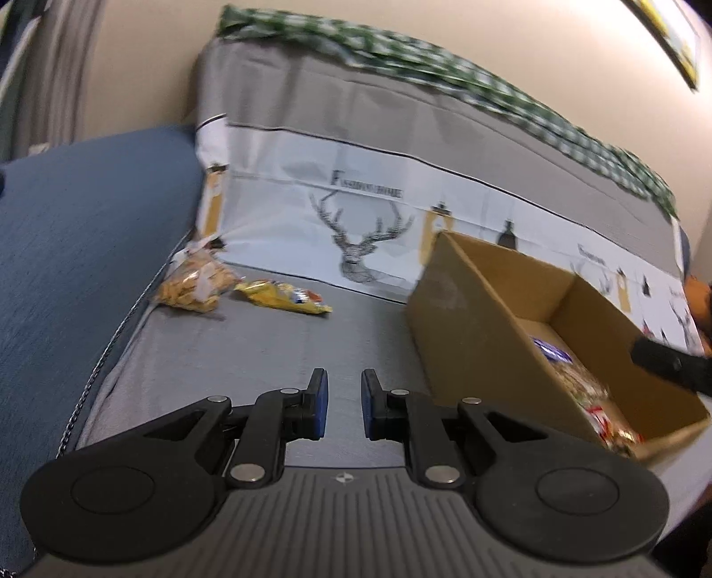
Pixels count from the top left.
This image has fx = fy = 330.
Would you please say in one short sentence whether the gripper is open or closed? The gripper is open, with a gap between its two fingers.
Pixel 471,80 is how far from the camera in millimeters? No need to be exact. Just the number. 551
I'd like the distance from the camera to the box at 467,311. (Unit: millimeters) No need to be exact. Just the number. 300
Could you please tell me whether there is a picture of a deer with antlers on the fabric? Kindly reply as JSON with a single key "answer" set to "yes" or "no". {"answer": "yes"}
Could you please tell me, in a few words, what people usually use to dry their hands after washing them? A towel.
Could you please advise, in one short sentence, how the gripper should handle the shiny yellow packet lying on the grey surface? Please grip it gently so that the packet and its contents are not crushed.
